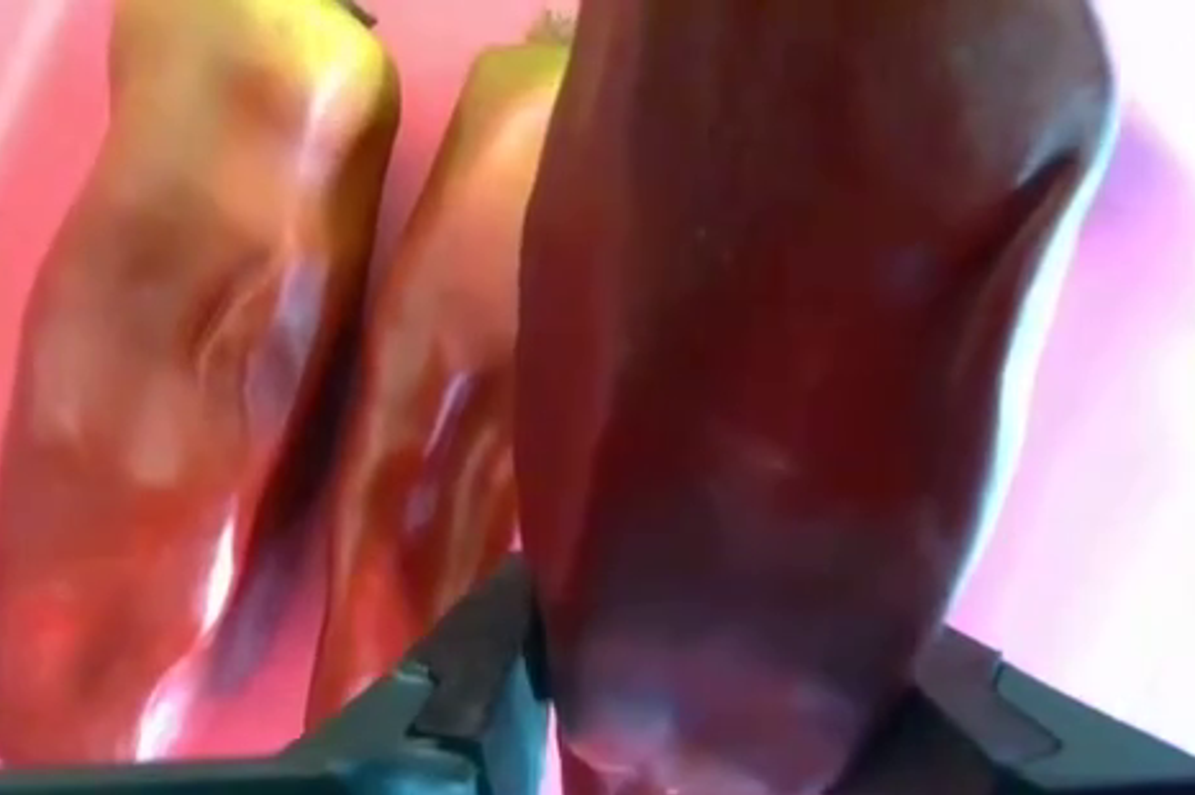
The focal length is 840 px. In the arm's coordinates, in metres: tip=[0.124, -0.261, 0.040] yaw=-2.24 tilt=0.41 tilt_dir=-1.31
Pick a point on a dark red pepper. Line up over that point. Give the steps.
Dark red pepper: at (778, 385)
Spot straight below the gripper: (665, 603)
Offset right in the picture ≈ -0.006 m, after correcting for the viewing angle (in raw pixels, the point is right of the landing spot)
Offset up in the picture ≈ 0.026 m
Picture right, in the arm's axes = (cos(yaw), sin(yaw)) = (cos(-2.24), sin(-2.24)) = (-0.620, -0.784)
Picture up, in the arm's axes = (-sin(yaw), cos(yaw)) = (0.784, -0.620)
Move = offset right × picture right + offset up × picture up = -0.006 × (-0.620, -0.784) + 0.026 × (0.784, -0.620) = (0.024, -0.011) m
Target = tip + move = (0.124, -0.261) + (0.024, -0.011) = (0.148, -0.272) m
Length of the move = √(0.024² + (-0.011)²) = 0.026 m
Lined up before moving (within 0.02 m)? 0.026 ≥ 0.02, so no
